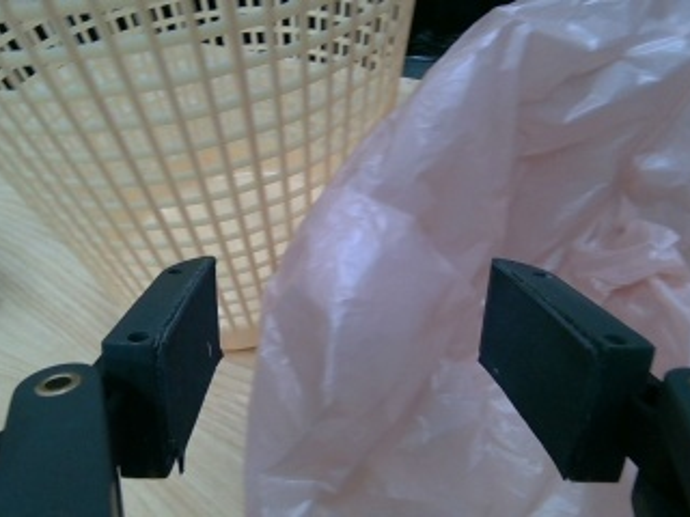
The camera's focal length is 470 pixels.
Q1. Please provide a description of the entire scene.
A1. A pale pink, translucent plastic bag fills much of the right side of the view, with a cream-coloured lattice basket standing at the upper left. Both are on a light surface that resembles wood. Two dark gripper fingers extend into the view from the lower left and lower right.

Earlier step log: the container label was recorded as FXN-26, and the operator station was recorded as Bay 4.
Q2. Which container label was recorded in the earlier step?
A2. The label was FXN-26.

Q3. Work out how much farther the surface at column 22, row 278 lies from the camera than the surface at column 630, row 365 does. Measure in inches.
A3. 10.3 in

Q4. what depth is the bag near column 544, row 216 at
Measure in inches.
A4. 9.4 in

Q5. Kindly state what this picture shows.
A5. The picture shows a dark two-fingered gripper in front of a crumpled pale pink plastic bag and a cream-coloured lattice basket.

